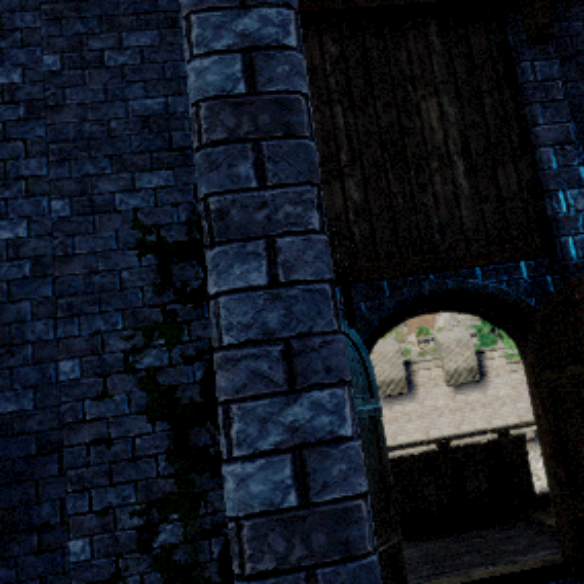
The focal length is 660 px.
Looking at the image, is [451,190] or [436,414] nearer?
[451,190]

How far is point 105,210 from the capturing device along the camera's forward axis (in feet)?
21.2

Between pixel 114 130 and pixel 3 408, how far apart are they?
270 cm

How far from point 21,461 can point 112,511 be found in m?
0.87

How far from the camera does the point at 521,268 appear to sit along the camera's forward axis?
6340mm

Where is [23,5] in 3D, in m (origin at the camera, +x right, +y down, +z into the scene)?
(-2.61, -2.87, 6.90)

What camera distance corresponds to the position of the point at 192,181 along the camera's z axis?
650 cm

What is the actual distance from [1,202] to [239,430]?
495cm

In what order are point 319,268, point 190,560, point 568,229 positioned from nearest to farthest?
point 319,268
point 190,560
point 568,229

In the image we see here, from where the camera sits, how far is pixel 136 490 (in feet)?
19.6

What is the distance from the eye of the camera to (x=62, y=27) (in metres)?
6.85

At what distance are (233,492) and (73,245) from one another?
4.54 m

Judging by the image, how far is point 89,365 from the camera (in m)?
6.19

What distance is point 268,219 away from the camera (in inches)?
101

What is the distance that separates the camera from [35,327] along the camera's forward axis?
247 inches

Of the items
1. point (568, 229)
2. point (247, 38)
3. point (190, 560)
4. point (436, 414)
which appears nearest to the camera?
point (247, 38)

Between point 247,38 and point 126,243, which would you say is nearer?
point 247,38

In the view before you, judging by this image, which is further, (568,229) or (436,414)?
(436,414)

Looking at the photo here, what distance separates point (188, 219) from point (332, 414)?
432 centimetres

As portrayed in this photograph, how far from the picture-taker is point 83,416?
611 centimetres

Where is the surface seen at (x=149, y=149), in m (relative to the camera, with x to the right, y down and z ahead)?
(-1.33, -1.39, 6.57)

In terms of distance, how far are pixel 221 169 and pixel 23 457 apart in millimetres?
4386

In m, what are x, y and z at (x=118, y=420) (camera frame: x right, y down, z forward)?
(-1.46, 1.11, 6.09)
